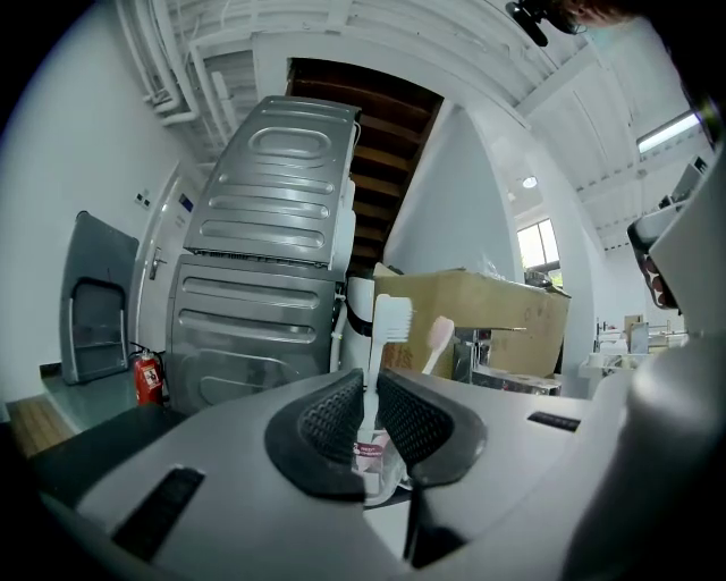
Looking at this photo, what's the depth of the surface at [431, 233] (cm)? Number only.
137.0

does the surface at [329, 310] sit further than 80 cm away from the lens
no

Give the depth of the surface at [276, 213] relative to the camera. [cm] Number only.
45.6

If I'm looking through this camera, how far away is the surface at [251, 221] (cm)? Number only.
43.3

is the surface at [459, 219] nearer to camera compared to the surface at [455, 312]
no

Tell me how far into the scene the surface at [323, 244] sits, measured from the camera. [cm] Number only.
49.0

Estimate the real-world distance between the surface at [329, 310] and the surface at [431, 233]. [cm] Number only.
123.9

